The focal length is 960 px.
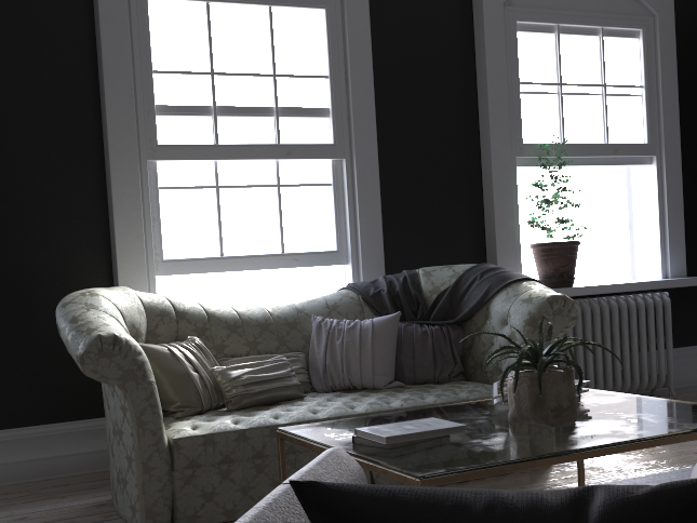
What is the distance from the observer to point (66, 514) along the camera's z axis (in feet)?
15.7

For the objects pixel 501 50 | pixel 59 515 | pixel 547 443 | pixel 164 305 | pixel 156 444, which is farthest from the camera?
pixel 501 50

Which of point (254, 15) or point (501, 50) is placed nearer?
point (254, 15)

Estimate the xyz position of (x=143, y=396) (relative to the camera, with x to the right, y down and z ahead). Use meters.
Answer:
(-0.94, 0.61, 4.33)

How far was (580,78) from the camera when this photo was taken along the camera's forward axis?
7.49 metres

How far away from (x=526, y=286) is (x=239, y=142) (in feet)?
6.83

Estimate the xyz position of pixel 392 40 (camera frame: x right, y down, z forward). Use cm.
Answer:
(31, -156, 687)

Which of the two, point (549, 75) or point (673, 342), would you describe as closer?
point (549, 75)

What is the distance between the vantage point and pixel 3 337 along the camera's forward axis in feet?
18.5

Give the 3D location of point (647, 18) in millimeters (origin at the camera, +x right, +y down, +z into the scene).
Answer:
(2383, -1928, 7769)

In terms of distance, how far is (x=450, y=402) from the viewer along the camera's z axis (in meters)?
5.06

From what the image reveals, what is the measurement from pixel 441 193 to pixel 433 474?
4.48 m

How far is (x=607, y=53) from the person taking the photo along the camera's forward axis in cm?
761

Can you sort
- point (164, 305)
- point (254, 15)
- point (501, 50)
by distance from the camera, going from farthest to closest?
point (501, 50) > point (254, 15) > point (164, 305)

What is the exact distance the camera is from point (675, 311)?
796cm

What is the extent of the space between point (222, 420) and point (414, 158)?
9.60ft

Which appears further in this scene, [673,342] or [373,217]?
[673,342]

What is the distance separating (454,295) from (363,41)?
1.94 meters

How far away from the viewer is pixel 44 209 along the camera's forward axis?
228 inches

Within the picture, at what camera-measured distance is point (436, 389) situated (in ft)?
17.5

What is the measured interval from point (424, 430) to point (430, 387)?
239 centimetres

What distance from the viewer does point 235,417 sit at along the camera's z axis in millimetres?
4731

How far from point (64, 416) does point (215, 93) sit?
2.24m
